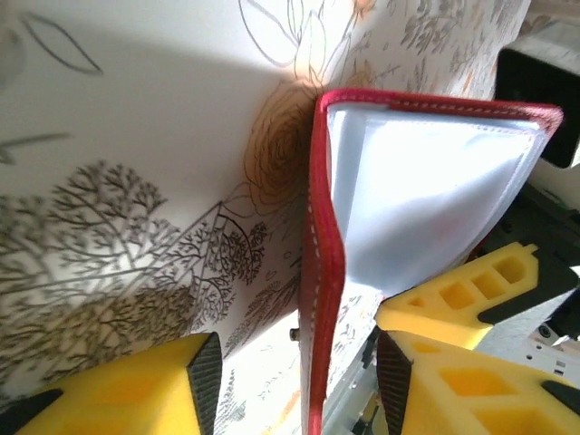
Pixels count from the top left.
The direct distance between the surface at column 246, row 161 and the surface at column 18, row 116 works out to 0.051 m.
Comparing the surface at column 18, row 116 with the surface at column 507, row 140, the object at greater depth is the surface at column 507, row 140.
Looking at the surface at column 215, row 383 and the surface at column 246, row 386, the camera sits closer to the surface at column 215, row 383.
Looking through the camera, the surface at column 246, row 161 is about 0.090 m away.
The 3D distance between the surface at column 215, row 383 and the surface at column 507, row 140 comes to 0.113 m.
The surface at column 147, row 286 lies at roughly 0.078 m from the camera.
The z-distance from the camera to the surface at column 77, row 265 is 0.061 m.
